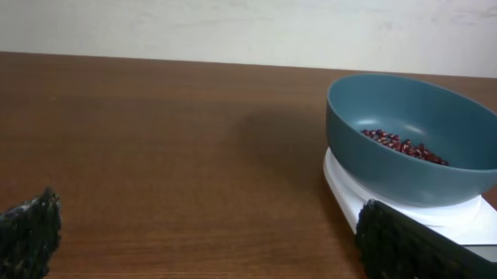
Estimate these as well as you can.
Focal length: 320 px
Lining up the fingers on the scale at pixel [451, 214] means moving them 21.6 cm to the right and 14.6 cm down.
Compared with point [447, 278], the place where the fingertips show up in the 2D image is higher.
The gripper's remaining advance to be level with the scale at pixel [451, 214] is 14.4 cm.
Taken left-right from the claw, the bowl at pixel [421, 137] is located 24.0 cm to the right.
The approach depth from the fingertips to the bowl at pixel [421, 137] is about 24.5 cm.
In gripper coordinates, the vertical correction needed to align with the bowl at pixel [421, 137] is 12.8 cm down.
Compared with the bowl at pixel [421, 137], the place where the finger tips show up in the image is lower.
